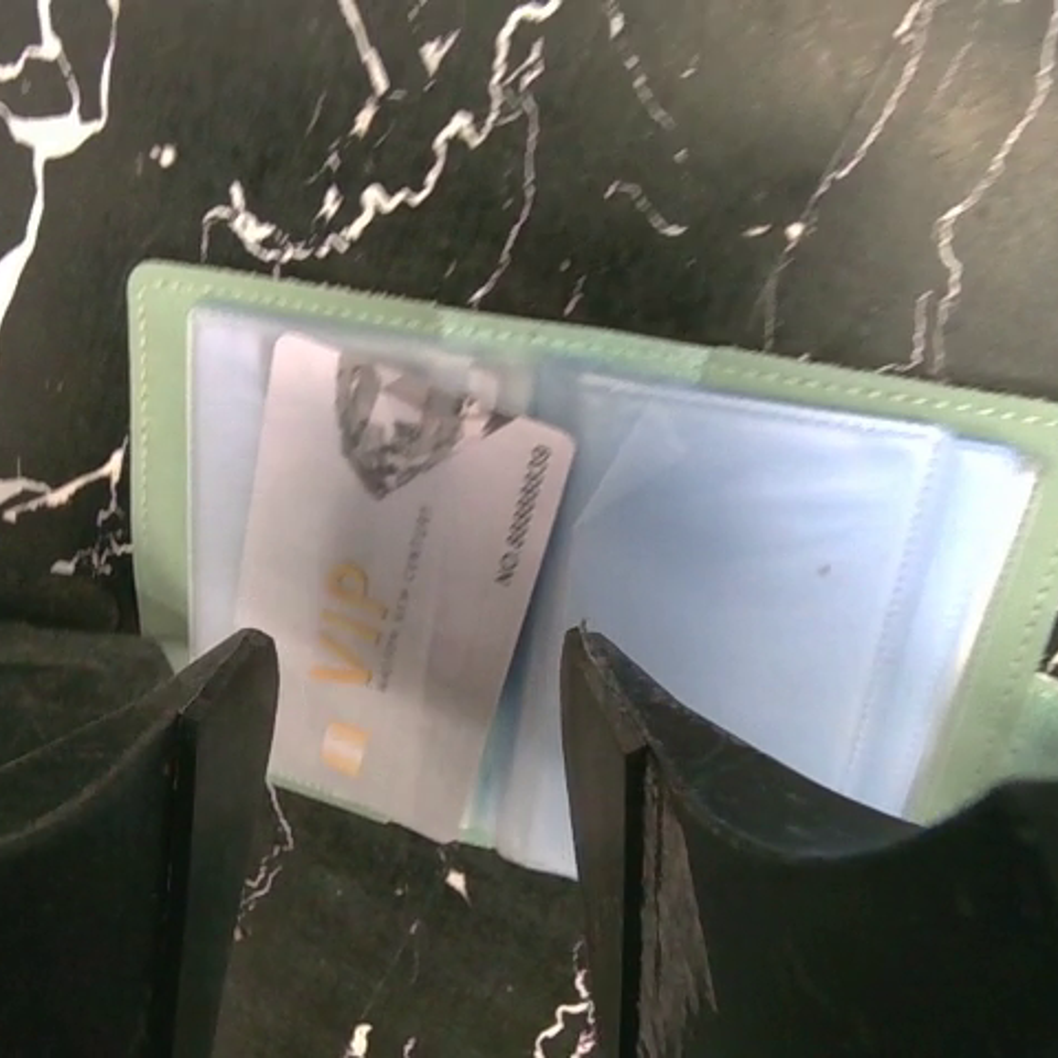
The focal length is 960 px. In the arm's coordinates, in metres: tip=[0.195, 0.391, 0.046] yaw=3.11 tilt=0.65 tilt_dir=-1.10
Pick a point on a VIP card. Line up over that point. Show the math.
VIP card: pixel (397, 583)
Going straight down, the gripper lands at: (454, 605)
Offset right in the image ≈ -0.010 m
Offset up in the image ≈ 0.003 m
Image right, in the arm's axes = (cos(yaw), sin(yaw)) = (cos(3.11), sin(3.11)) = (-1.000, 0.032)
Image up, in the arm's axes = (-sin(yaw), cos(yaw)) = (-0.032, -1.000)
Move = offset right · image right + offset up · image up = -0.010 · (-1.000, 0.032) + 0.003 · (-0.032, -1.000) = (0.010, -0.003) m
Goal = tip + move = (0.195, 0.391) + (0.010, -0.003) = (0.205, 0.388) m
Distance to move = √(0.010² + (-0.003)²) = 0.010 m
Lined up before moving (within 0.02 m)? 0.010 < 0.02, so yes
